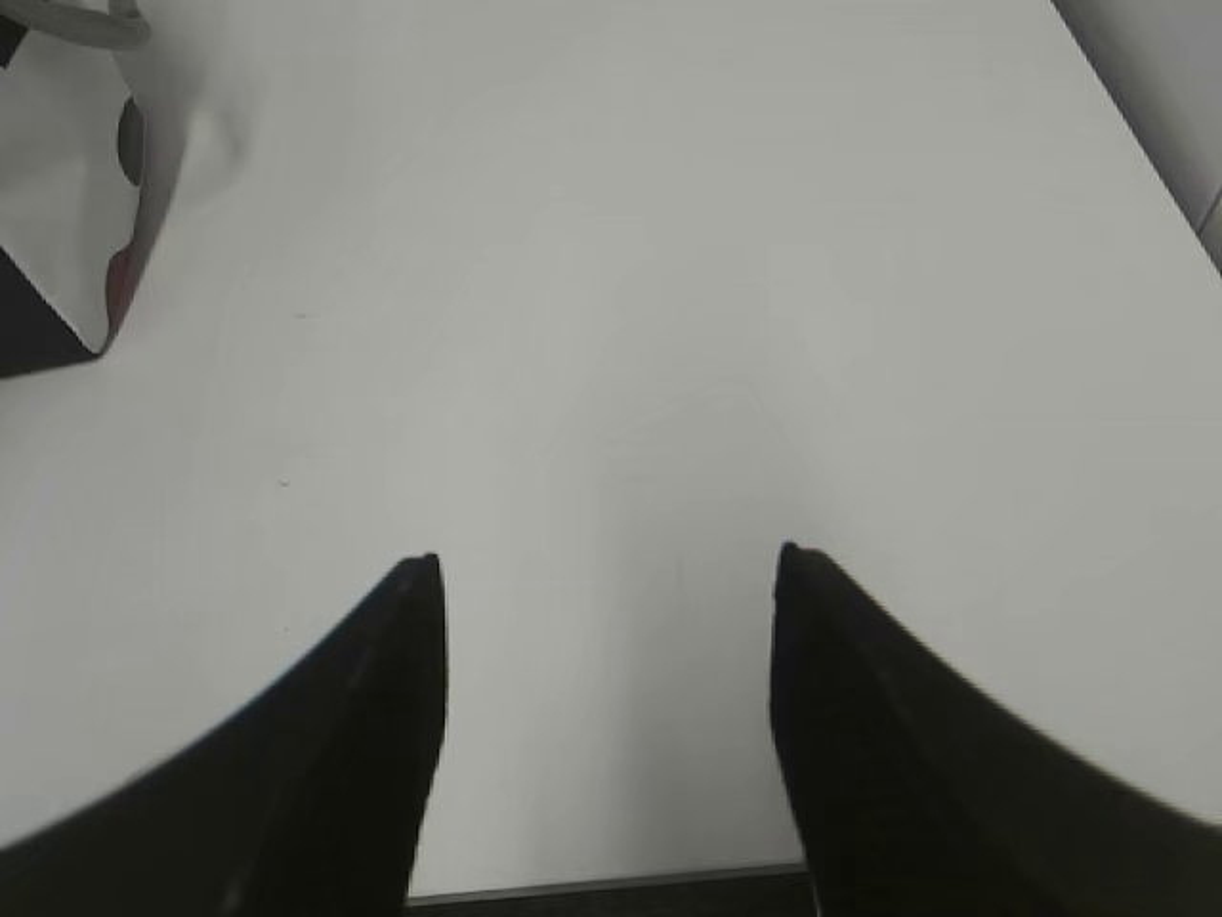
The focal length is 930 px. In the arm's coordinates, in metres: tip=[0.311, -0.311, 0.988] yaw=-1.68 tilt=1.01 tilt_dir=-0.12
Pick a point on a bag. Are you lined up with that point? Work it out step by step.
Bag: at (69, 113)
Spot straight below the gripper: (585, 876)
Error right in the picture ≈ -0.239 m
Error up in the picture ≈ 0.318 m
Picture right, in the arm's axes = (cos(yaw), sin(yaw)) = (cos(-1.68), sin(-1.68)) = (-0.109, -0.994)
Picture up, in the arm's axes = (-sin(yaw), cos(yaw)) = (0.994, -0.109)
Move = error right × picture right + error up × picture up = -0.239 × (-0.109, -0.994) + 0.318 × (0.994, -0.109) = (0.342, 0.203) m
Goal = tip + move = (0.311, -0.311) + (0.342, 0.203) = (0.653, -0.108) m
Distance to move = √(0.342² + 0.203²) = 0.398 m
Lined up (within 0.02 m)? 0.398 ≥ 0.02, so no
